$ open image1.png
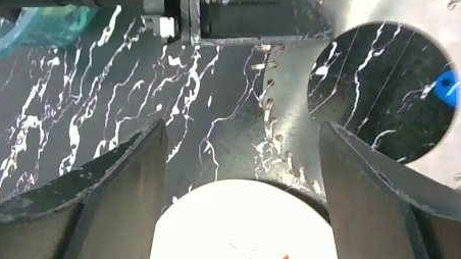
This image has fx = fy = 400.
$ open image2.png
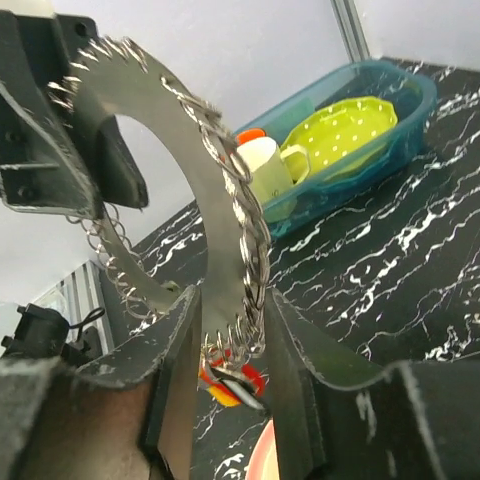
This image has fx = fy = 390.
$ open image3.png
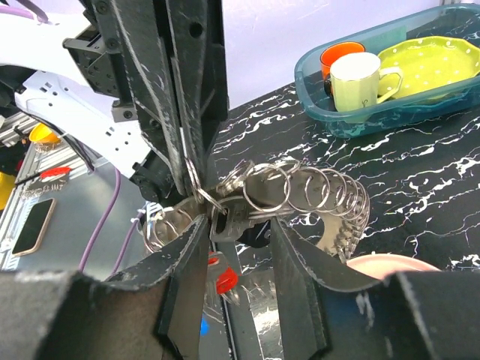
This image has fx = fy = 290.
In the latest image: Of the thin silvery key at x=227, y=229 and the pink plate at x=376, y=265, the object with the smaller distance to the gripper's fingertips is the thin silvery key.
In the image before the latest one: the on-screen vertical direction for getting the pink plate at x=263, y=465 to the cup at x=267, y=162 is up
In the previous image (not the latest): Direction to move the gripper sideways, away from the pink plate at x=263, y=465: left.
